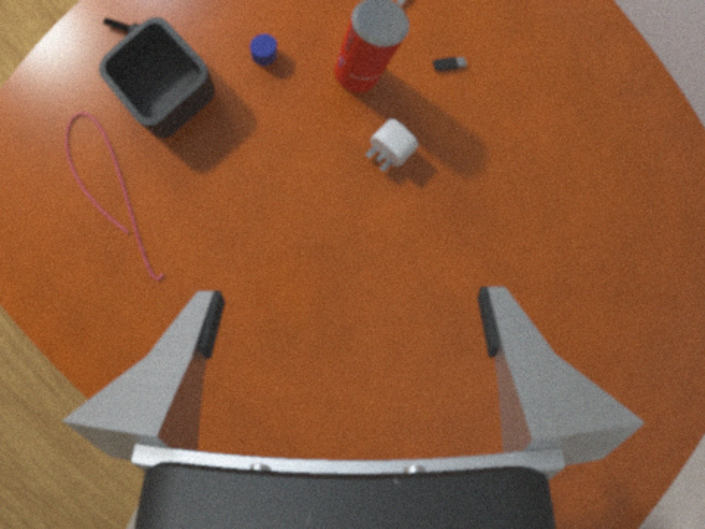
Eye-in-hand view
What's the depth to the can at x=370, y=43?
Around 13.6 inches.

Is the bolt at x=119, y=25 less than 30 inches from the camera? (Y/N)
Y.

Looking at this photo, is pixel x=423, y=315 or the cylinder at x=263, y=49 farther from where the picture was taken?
Pixel x=423, y=315.

